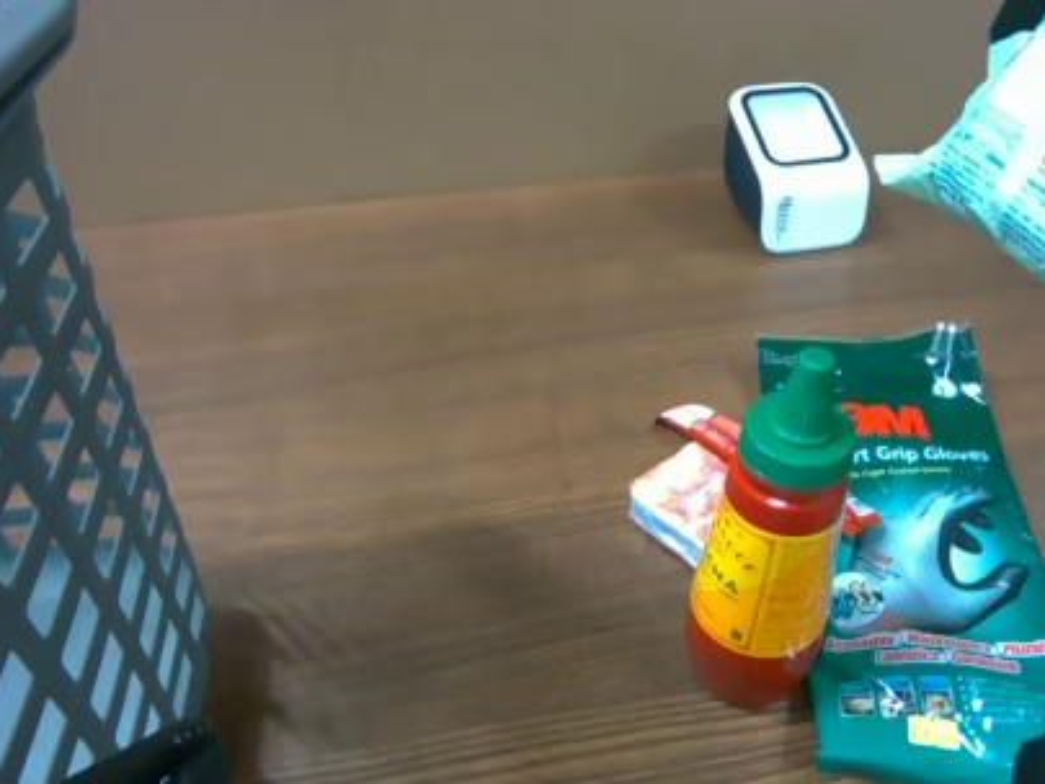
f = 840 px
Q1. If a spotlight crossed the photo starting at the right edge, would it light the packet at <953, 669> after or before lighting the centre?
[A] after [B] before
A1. [B]

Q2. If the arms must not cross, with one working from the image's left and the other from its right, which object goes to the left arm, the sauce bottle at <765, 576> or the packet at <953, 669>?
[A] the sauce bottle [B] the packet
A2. [A]

